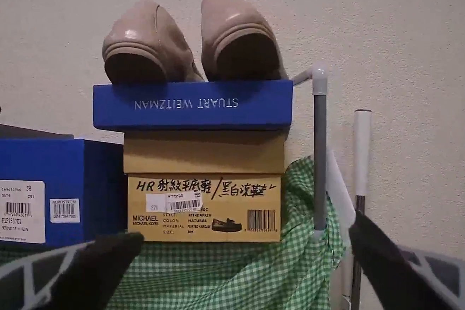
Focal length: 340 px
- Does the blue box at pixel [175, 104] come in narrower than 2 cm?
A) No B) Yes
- A)
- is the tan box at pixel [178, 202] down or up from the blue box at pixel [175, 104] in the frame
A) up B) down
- B)
